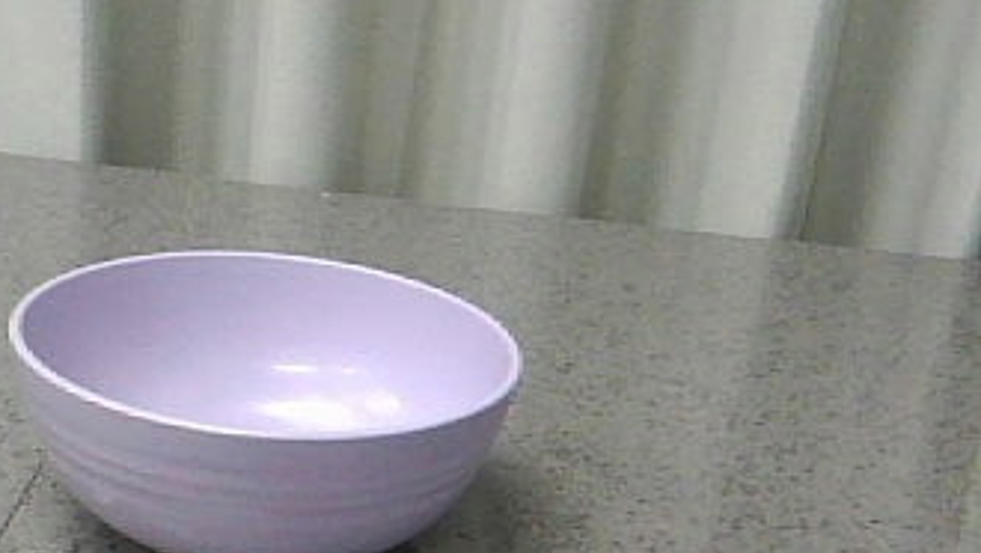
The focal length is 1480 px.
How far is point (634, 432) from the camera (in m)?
0.506
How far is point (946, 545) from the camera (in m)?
0.453
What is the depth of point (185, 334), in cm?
44.2
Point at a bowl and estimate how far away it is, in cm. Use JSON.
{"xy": [328, 361], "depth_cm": 45.1}
